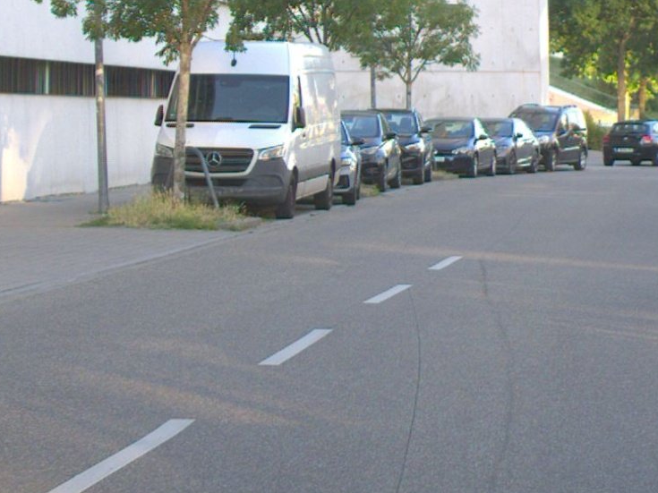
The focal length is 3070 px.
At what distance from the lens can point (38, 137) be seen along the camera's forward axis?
48776 millimetres

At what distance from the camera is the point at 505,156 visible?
242 feet

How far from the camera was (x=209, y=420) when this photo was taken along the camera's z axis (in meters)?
15.3

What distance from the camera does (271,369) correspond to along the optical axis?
18.2 metres

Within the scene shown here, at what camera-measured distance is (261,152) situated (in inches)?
1680

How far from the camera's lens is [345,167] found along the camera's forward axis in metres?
45.9

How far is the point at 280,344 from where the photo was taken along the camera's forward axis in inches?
790

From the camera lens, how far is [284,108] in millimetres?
45020
